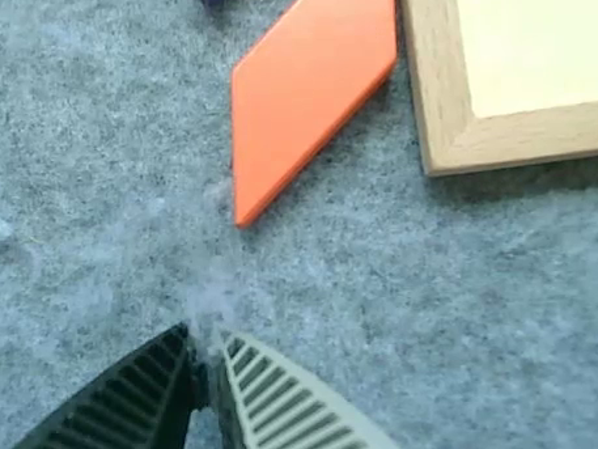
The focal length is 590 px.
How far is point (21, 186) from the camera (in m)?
0.14
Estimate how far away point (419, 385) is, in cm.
12.8
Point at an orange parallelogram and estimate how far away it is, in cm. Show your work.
Pixel: (313, 68)
Endpoints: (266, 34), (353, 113)
Size in pixels = sqrt((353 - 266)^2 + (113 - 34)^2) = 118 px
Actual size: about 2.6 cm
Depth = focal length * actual size / size in pixels = 590 * 2.6 / 118 = 13.0 cm
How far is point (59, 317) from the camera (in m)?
0.14
